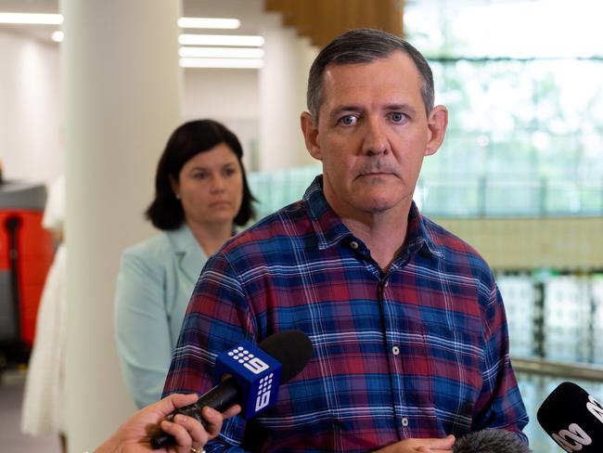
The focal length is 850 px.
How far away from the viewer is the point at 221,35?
14.4 metres

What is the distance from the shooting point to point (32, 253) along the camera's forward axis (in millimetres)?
8195

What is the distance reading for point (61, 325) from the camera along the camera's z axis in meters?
5.04

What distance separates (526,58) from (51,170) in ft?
27.2

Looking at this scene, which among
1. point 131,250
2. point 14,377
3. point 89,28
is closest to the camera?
point 131,250

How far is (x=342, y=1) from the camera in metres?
7.28

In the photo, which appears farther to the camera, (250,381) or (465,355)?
(465,355)

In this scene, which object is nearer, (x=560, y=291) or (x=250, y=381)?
(x=250, y=381)

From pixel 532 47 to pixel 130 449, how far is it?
557 inches

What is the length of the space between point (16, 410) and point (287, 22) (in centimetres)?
494

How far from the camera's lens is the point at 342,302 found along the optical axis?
63.9 inches

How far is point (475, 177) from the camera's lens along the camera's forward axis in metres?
13.5

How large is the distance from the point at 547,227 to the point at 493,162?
209 centimetres

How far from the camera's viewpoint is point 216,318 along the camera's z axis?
1.53m

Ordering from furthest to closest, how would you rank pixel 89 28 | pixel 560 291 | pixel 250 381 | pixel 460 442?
pixel 560 291, pixel 89 28, pixel 460 442, pixel 250 381

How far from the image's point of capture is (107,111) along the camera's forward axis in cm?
387

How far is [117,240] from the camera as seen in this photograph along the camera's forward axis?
155 inches

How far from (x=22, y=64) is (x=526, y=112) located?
8376 millimetres

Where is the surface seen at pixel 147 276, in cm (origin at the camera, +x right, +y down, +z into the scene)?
(-50, 16, 279)

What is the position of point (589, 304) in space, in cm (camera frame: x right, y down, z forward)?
(372, 101, 1103)

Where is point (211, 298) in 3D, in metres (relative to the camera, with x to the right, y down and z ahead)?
(-0.17, 0.13, 1.56)

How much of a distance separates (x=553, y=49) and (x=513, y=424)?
525 inches

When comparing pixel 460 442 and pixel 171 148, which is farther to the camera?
pixel 171 148
